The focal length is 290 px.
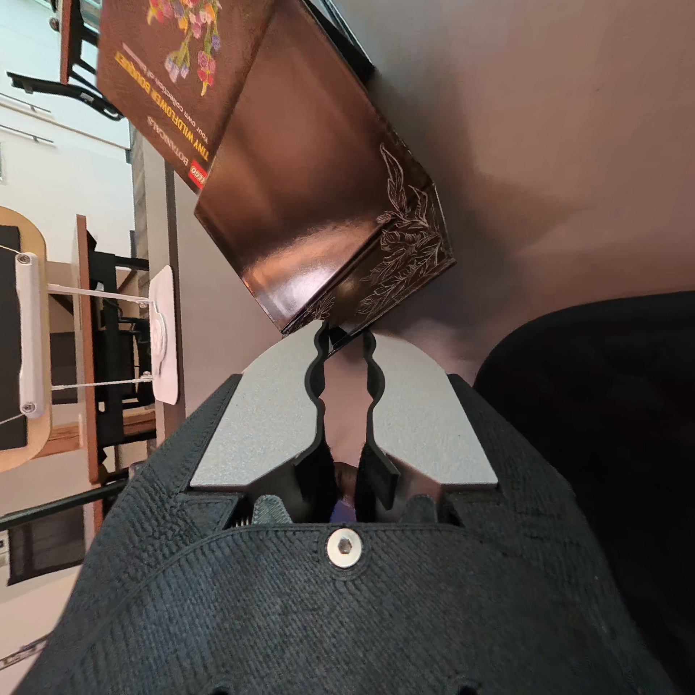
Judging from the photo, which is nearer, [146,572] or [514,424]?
[146,572]

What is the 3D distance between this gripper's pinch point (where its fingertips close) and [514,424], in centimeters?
8.2

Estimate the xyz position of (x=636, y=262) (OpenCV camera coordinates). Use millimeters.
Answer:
(94, -28, 95)

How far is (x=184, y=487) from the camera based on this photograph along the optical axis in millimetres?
63

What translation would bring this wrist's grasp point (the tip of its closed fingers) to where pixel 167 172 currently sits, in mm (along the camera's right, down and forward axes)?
(-287, -271, 323)

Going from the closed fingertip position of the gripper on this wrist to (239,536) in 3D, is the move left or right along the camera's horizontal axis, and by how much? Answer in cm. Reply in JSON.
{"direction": "left", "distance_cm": 1.8}

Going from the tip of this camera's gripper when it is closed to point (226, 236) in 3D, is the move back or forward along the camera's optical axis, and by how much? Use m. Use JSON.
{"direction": "forward", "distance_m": 0.036}

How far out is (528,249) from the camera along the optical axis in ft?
0.38

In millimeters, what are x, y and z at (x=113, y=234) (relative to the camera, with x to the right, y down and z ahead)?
(-3082, -1497, 3845)

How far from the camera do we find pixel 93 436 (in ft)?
4.30

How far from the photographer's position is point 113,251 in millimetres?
3844

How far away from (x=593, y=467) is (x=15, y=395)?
0.56m

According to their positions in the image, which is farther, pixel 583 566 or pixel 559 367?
pixel 559 367

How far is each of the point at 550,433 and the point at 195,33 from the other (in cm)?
24.8

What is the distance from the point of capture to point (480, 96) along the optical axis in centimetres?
12.7

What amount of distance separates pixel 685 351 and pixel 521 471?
5.9cm

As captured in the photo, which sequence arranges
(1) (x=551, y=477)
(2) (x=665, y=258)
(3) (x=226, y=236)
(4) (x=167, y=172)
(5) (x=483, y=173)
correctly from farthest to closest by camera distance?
1. (4) (x=167, y=172)
2. (3) (x=226, y=236)
3. (5) (x=483, y=173)
4. (2) (x=665, y=258)
5. (1) (x=551, y=477)

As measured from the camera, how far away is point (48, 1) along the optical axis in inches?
137.57

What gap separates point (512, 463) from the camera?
67mm

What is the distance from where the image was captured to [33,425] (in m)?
0.38

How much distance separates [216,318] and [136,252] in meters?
4.71

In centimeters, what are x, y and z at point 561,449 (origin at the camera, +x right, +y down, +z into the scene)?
(7.1, 3.4, 9.7)

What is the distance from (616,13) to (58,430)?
2882mm

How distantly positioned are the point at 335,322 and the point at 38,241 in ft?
1.65

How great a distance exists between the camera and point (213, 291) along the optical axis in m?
0.35

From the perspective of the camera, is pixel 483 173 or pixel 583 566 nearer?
pixel 583 566

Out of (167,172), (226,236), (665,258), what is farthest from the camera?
(167,172)
